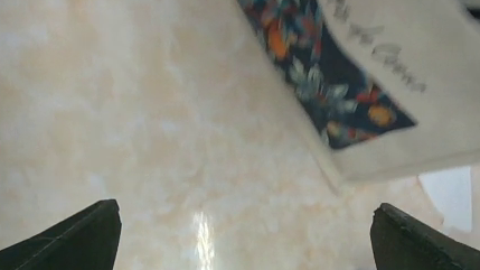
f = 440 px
What advance is still needed to bring the fingertips level with the cloth tote bag at pixel (396, 87) in inches?
7.6 inches
Should the end effector go left or right so it's aligned with the cloth tote bag at pixel (396, 87)?
right
